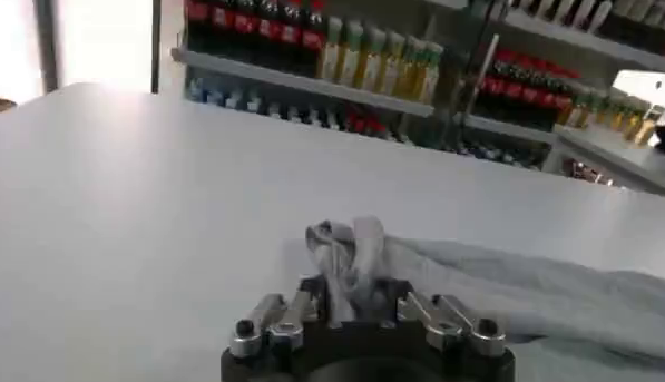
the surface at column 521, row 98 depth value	137 cm.
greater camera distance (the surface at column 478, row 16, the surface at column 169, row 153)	The surface at column 478, row 16.
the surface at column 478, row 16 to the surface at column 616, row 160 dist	58 cm.
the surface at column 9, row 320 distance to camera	16 cm.
